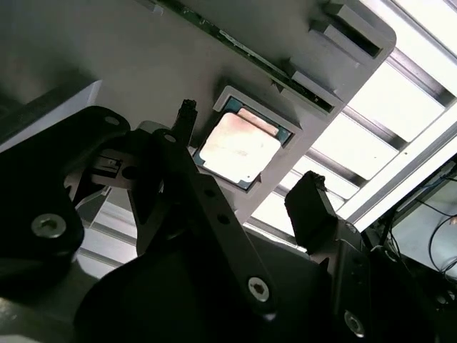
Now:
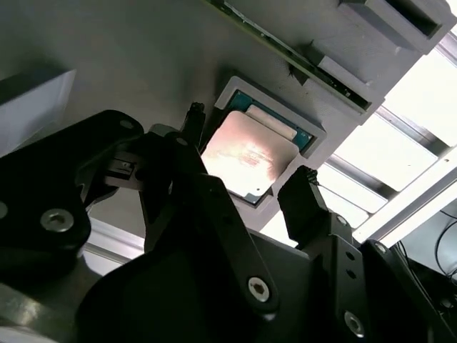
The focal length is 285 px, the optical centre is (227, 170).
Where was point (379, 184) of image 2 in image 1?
[352, 174]
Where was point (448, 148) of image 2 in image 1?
[406, 143]
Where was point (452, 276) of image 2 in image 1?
[445, 272]
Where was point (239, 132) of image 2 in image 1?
[232, 129]
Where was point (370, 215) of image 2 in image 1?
[345, 201]
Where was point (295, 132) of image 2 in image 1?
[277, 130]
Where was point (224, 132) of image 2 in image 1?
[220, 129]
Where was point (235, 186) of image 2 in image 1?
[228, 174]
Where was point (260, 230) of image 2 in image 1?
[252, 214]
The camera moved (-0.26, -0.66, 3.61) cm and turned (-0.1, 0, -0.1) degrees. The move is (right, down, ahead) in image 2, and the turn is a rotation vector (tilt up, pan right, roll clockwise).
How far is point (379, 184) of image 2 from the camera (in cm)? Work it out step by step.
In image 1: (352, 174)
Lens distortion: small
With the camera's turn undone = (352, 174) rotated by (0.1, 0, 0.1) degrees = (352, 174)
Shift in x = 352 - 379 = -27 px
Pixels from centre = 352 - 227 = 125 px
Depth = (focal length * move right - pixels from centre * move ahead) / shift = (285 * (-0.26) - 125 * 3.61) / (-27) = (-74.1 - 451.25) / (-27) = -525.35 / (-27) = 19.5 cm
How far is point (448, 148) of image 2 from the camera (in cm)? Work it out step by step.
In image 1: (406, 143)
Lens distortion: small
With the camera's turn undone = (406, 143) rotated by (0.1, 0, 0.1) degrees = (406, 143)
Shift in x = 406 - 448 = -42 px
Pixels from centre = 406 - 227 = 179 px
Depth = (focal length * move right - pixels from centre * move ahead) / shift = (285 * (-0.26) - 179 * 3.61) / (-42) = (-74.1 - 646.19) / (-42) = -720.29 / (-42) = 17.1 cm
